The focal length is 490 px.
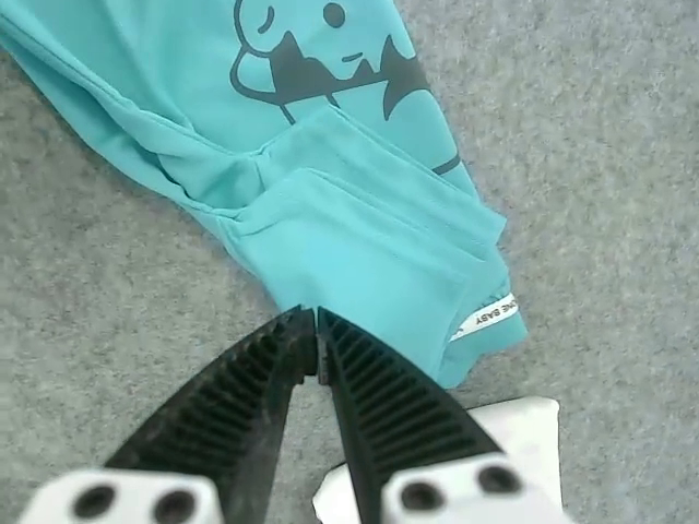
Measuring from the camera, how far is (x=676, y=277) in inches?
11.76

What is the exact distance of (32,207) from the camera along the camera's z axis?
0.681ft

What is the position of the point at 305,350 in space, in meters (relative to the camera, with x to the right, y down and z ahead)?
(-0.014, 0.023, 0.126)

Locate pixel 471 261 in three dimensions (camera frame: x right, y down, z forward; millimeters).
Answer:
(59, -1, 256)

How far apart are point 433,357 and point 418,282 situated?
1.61 inches

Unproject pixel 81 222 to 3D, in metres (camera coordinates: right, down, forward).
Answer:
(-0.119, -0.017, 0.213)

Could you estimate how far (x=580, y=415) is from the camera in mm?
306

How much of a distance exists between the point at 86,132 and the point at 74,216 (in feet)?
0.119

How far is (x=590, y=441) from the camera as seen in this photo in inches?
12.32

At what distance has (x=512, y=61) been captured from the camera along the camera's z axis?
0.245 metres

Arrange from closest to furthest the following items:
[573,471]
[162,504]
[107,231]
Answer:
[162,504] → [107,231] → [573,471]

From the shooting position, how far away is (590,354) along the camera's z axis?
0.297m

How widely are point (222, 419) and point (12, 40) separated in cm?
18.5

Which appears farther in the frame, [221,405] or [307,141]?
[307,141]

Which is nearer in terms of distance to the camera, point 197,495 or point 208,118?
point 197,495

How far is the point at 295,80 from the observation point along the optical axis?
223 millimetres

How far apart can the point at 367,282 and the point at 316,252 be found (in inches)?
1.18

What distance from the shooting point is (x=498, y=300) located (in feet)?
0.872

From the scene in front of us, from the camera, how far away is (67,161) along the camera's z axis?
0.207 m

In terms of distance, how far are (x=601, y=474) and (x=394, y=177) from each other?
0.243 m

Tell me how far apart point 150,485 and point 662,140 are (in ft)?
0.991

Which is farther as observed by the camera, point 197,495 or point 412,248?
point 412,248

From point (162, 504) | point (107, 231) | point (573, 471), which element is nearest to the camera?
point (162, 504)
